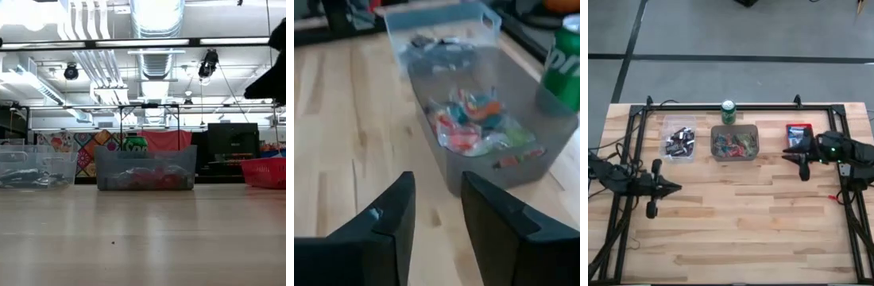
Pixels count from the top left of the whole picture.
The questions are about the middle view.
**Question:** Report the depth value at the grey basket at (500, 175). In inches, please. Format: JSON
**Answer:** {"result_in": 10.4}

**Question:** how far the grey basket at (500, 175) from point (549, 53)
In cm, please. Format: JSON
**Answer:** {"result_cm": 19.0}

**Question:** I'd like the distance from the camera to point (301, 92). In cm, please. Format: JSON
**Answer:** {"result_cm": 45.3}

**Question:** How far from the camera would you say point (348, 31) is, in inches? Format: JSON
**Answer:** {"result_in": 23.7}

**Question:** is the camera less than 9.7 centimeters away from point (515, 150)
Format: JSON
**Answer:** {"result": false}

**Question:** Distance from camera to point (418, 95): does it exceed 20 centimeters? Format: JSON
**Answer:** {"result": true}

